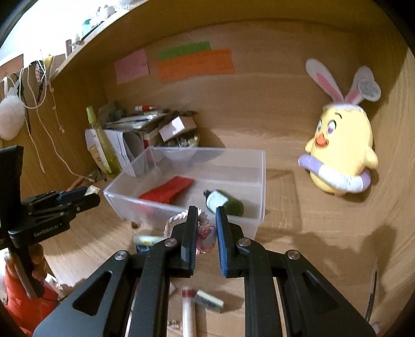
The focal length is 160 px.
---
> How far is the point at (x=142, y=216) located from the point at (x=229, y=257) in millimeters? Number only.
214
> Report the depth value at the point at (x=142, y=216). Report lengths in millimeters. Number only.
246
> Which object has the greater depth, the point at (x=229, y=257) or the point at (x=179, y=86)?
point at (x=179, y=86)
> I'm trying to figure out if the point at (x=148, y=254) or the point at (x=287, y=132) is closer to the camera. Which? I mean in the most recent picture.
point at (x=148, y=254)
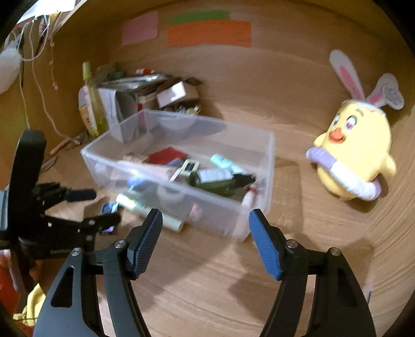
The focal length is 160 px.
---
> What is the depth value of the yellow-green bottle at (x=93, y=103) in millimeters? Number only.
290
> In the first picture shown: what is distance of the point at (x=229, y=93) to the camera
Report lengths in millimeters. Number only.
348
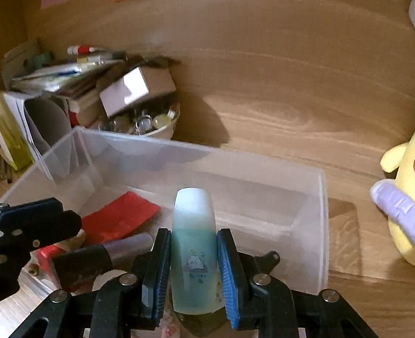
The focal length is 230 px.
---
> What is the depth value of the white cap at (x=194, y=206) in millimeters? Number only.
127
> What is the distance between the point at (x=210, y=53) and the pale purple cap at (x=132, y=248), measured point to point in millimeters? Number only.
234
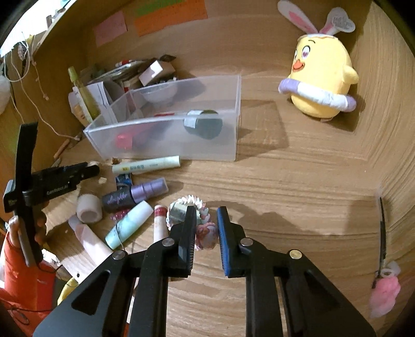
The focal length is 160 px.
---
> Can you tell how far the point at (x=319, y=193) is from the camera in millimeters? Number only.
157
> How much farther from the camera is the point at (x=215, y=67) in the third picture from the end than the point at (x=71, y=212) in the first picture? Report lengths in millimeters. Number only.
173
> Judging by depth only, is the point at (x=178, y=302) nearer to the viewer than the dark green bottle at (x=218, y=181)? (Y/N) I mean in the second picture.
Y.
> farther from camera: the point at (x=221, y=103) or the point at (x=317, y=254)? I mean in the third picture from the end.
point at (x=221, y=103)
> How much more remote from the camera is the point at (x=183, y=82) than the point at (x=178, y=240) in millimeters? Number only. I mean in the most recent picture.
204
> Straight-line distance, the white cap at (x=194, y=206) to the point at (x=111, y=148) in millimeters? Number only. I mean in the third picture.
140
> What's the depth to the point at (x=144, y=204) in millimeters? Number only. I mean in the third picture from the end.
204
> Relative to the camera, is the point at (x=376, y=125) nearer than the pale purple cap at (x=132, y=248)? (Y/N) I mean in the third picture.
N.
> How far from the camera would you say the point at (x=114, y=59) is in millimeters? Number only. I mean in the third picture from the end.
375
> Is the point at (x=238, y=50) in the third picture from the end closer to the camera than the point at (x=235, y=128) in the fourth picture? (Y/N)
N.
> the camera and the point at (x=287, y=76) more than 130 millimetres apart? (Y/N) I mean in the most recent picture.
Y.
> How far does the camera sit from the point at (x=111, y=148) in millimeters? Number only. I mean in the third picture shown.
222
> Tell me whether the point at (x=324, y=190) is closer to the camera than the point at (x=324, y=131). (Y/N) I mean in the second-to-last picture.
Y.
